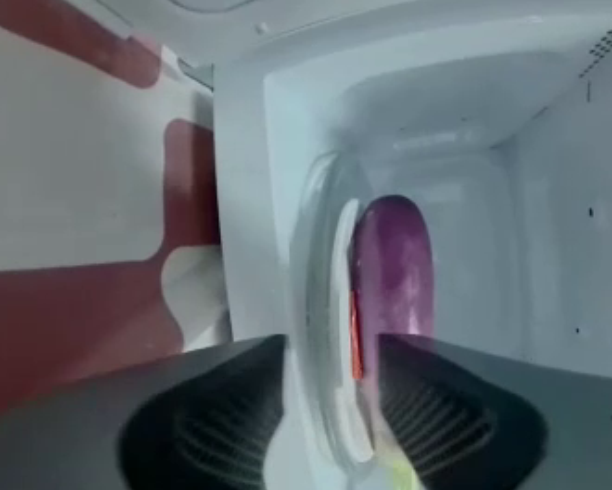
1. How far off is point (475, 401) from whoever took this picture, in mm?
~58 mm
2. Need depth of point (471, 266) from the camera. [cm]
~29.8 cm
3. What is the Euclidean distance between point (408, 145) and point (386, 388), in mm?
~243 mm
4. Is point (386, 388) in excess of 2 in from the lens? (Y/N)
Y
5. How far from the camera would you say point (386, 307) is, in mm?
~138 mm
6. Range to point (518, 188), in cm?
~24.7 cm
